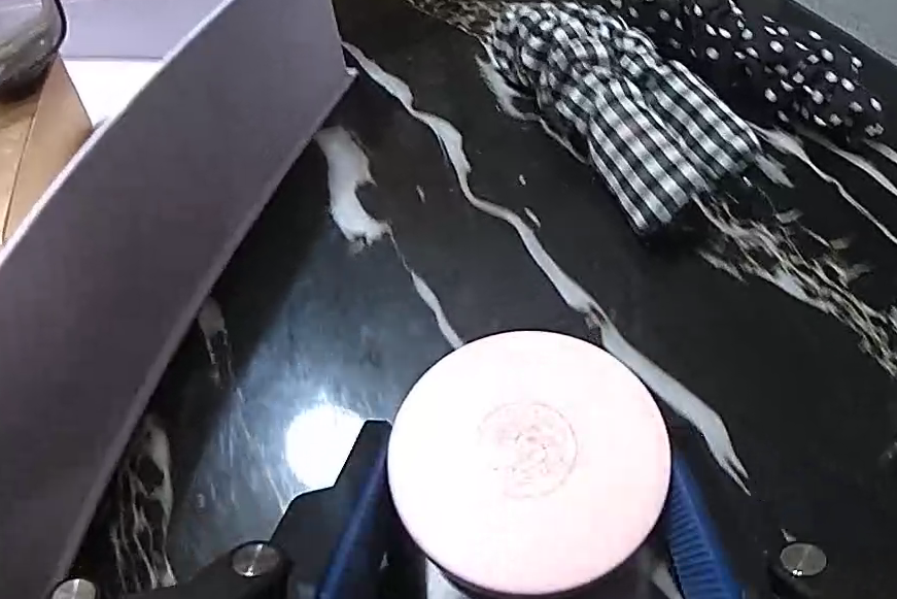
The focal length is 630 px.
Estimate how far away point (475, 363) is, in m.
0.116
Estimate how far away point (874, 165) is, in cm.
18.1
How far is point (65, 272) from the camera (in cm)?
10.4
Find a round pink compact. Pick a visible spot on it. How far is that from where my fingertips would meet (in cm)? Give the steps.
Where the fingertips would meet: pixel (520, 438), depth ≈ 13.1 cm
Round pink compact: pixel (526, 448), depth ≈ 10.6 cm
Ahead = object depth - fingertip depth = 10.6 - 13.1 = -2.5 cm
Right of the fingertips ≈ 0.1 cm
Down from the fingertips ≈ -0.5 cm
Straight-line distance = sqrt(ahead^2 + right^2 + down^2) = sqrt((-2.5)^2 + 0.1^2 + (-0.5)^2) = 2.6 cm
